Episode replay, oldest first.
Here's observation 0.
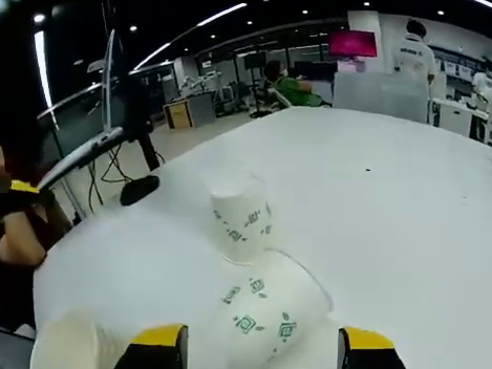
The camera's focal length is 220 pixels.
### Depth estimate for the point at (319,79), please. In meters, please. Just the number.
3.90

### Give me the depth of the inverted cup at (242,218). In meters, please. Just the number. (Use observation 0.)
0.21

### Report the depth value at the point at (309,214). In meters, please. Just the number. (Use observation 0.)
0.29

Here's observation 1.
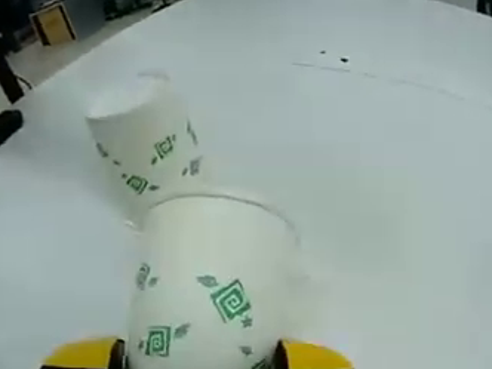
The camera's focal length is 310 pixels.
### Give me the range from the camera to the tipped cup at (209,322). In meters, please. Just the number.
0.09

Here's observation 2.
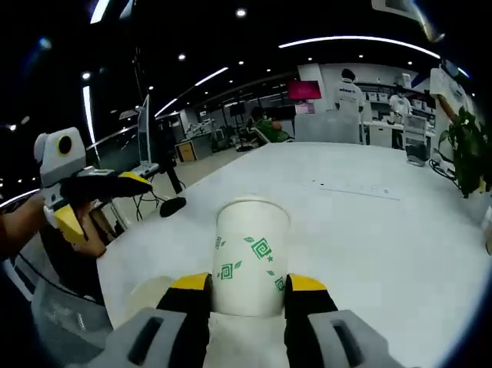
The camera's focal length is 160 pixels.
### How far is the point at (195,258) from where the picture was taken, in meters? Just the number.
0.29

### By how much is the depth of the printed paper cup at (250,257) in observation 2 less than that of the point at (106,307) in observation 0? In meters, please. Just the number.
0.11

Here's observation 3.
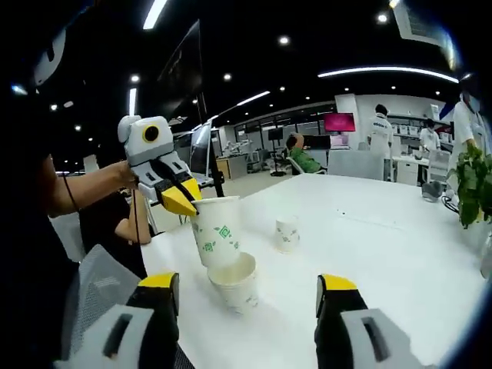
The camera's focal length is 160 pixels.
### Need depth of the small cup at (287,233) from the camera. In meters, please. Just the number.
0.37

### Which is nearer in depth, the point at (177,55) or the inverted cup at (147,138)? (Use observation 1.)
inverted cup at (147,138)

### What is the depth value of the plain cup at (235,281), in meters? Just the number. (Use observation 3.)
0.20

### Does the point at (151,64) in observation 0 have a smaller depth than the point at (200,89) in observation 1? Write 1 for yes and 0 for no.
0

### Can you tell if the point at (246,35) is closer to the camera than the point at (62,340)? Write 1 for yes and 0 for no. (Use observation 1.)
0

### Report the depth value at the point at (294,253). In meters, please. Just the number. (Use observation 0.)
0.24

